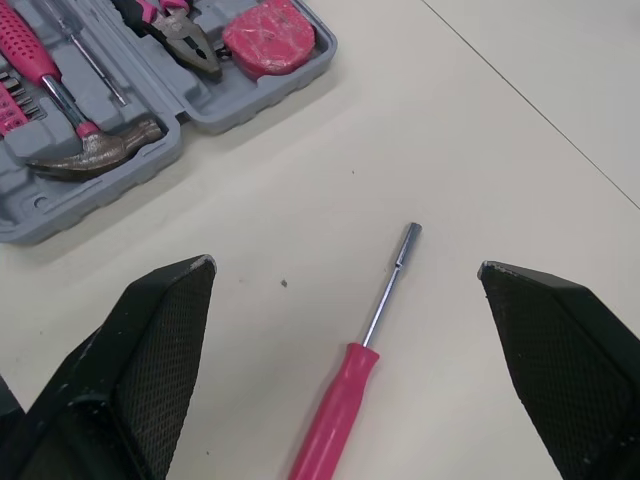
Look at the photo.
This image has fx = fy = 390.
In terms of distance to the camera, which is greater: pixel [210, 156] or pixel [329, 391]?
Pixel [210, 156] is further.
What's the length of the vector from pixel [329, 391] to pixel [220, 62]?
They're about 8.8 in apart.
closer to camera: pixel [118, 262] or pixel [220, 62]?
Pretty sure it's pixel [118, 262].
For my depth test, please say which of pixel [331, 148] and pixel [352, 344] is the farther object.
Pixel [331, 148] is farther.
